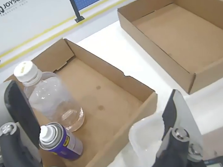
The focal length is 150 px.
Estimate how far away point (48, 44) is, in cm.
214.9
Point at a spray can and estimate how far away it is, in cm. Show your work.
Location: (61, 141)
Endpoints: (56, 154), (66, 129)
Size in the image = sqrt((66 - 56)**2 + (154 - 129)**2) = 27 px
Real size ~ 4.1 cm
Distance = focal length * real size / size in the image = 150 * 4.1 / 27 = 22.8 cm
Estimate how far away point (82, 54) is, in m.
0.411
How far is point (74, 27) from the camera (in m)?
2.240
